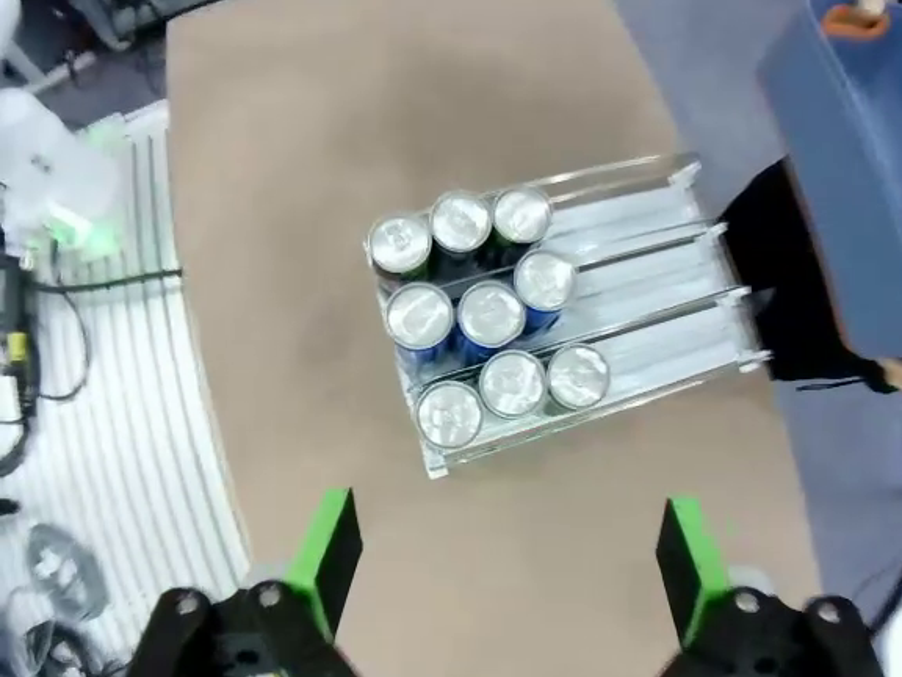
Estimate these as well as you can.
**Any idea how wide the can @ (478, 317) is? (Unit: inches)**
Roughly 2.2 inches.

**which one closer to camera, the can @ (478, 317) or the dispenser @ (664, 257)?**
The can.

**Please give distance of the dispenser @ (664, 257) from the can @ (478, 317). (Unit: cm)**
The distance is about 27.7 centimetres.

